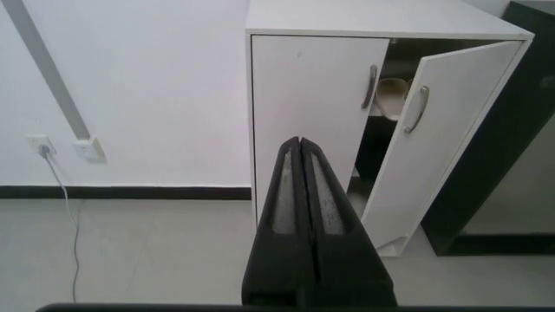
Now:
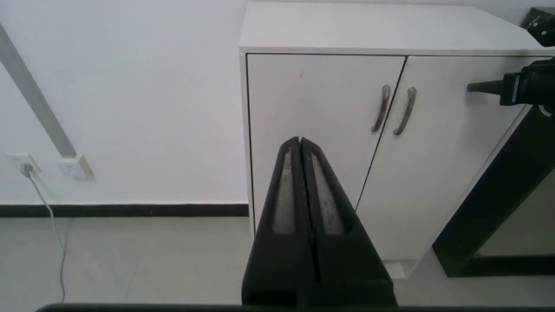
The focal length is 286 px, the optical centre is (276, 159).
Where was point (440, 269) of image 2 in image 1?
[429, 247]
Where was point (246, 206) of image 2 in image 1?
[249, 190]
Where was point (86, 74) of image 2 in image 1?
[103, 59]
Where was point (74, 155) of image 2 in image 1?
[88, 137]
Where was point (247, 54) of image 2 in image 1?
[252, 35]
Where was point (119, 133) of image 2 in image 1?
[131, 117]
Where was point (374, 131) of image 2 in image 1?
[363, 108]
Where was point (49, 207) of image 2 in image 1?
[64, 188]
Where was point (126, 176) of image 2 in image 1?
[136, 158]
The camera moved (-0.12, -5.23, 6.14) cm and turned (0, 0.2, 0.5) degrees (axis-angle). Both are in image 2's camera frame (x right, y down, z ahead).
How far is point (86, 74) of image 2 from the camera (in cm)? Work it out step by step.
In image 1: (103, 59)
Lens distortion: small
Corrected for the turn = (103, 59) rotated by (0, -0.2, -0.5) degrees = (101, 60)
Shift in x = 101 - 86 = 15 px
Pixels from centre = 101 - 276 = -175 px
Depth = (focal length * move right - pixels from centre * move ahead) / shift = (286 * (-0.12) - (-175) * 6.14) / 15 = (-34.32 - (-1074.5)) / 15 = 1040.18 / 15 = 69.3 cm
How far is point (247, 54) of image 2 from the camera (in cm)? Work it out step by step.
In image 1: (252, 35)
Lens distortion: small
Corrected for the turn = (252, 35) rotated by (0, -0.2, -0.5) degrees = (250, 35)
Shift in y = 35 - 54 = -19 px
Pixels from centre = 35 - 159 = -124 px
Depth = (focal length * move down - pixels from centre * move ahead) / shift = (286 * (-5.23) - (-124) * 6.14) / (-19) = (-1495.78 - (-761.36)) / (-19) = -734.42 / (-19) = 38.7 cm
